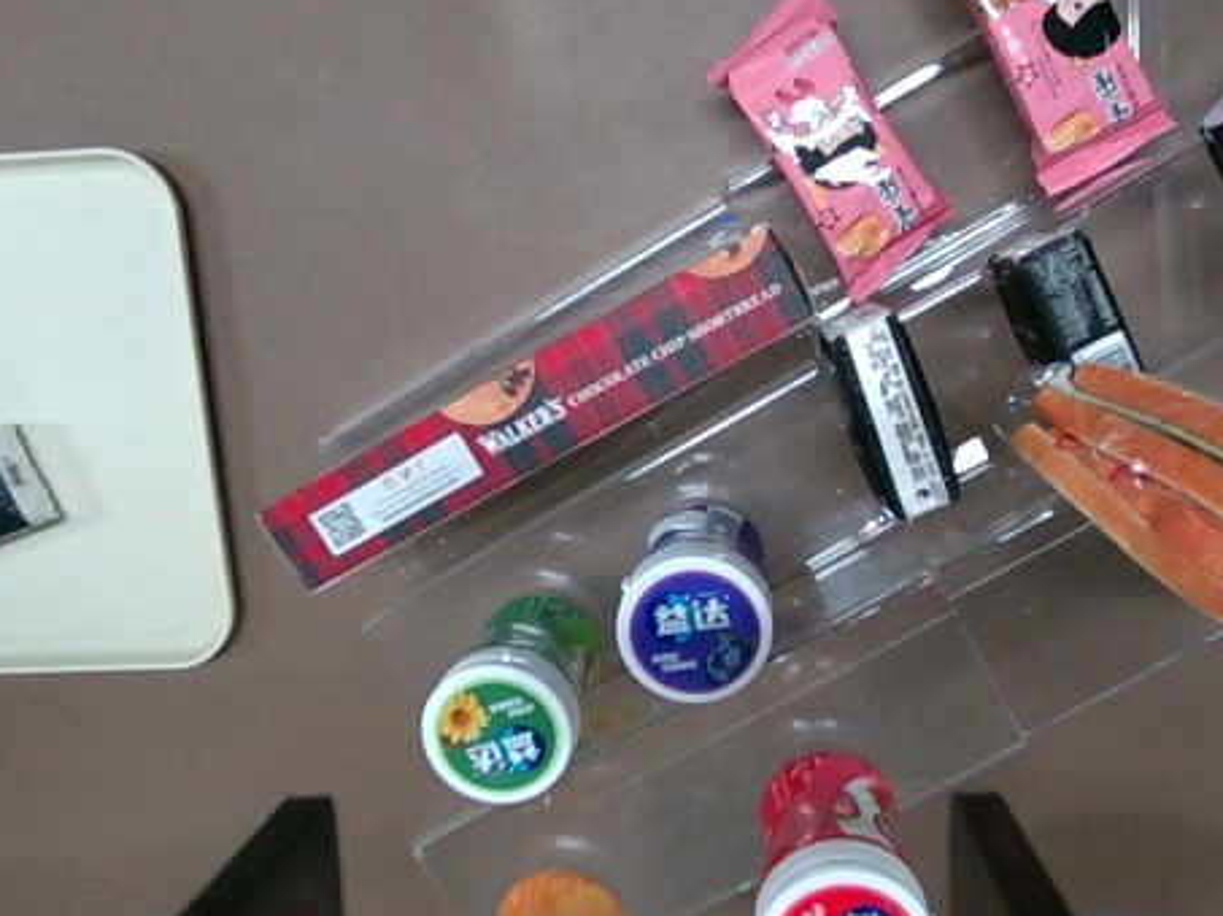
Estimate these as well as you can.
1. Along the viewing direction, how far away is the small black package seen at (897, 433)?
37.1 cm
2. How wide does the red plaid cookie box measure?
4.0 cm
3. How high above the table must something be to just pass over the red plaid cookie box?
11.4 cm
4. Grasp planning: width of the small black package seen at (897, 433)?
3.0 cm
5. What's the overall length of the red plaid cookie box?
23.2 cm
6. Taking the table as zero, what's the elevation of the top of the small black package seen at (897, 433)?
14.5 cm
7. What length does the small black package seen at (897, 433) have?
7.7 cm
